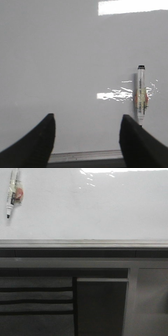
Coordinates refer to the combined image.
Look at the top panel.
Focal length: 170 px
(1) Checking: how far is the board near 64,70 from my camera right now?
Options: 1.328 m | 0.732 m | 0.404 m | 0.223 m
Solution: 0.404 m
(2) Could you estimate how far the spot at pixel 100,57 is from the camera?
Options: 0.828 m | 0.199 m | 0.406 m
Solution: 0.406 m
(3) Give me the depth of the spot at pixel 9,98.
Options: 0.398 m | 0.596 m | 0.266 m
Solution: 0.398 m
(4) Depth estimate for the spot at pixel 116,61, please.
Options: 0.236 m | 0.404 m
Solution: 0.404 m
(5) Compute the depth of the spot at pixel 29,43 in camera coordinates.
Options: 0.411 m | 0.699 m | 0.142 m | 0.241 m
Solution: 0.411 m
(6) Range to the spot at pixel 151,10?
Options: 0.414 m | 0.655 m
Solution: 0.414 m
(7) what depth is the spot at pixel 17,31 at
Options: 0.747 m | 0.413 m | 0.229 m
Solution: 0.413 m
